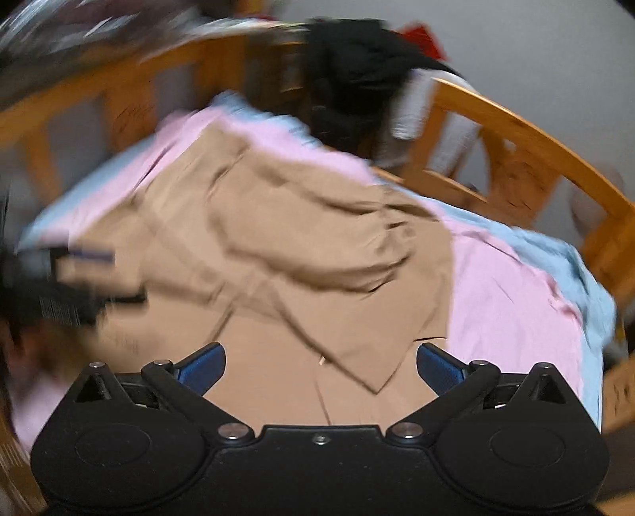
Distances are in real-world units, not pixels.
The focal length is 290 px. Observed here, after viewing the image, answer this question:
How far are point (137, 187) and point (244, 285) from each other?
296 mm

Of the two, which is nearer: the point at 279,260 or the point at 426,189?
the point at 279,260

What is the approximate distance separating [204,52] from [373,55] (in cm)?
48.2

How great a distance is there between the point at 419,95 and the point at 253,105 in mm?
549

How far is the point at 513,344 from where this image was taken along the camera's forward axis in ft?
1.25

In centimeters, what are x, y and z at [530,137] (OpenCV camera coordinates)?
(40.7, -26.3, 42.0)

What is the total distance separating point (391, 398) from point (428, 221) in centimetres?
31.3

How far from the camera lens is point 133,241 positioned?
1.184 feet

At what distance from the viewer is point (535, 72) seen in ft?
4.11

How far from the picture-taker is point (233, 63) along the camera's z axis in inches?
24.01

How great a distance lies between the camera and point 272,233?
0.39 meters

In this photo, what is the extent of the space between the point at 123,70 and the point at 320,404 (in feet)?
2.26

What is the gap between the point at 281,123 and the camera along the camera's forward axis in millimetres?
611

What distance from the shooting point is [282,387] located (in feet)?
0.96

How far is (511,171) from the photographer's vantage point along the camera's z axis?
1.600 feet

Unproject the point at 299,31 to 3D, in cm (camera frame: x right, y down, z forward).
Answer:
(-7.7, -86.0, 78.9)

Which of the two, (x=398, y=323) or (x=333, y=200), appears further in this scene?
(x=333, y=200)

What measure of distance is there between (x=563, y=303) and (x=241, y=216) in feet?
1.99

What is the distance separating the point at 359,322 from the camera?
0.36m

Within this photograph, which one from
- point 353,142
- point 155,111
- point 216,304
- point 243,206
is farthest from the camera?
point 353,142

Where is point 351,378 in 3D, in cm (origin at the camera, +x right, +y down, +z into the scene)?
(3.4, 11.8, 31.4)

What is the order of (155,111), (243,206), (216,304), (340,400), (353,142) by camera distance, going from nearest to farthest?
(340,400), (216,304), (243,206), (155,111), (353,142)

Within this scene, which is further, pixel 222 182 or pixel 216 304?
pixel 222 182
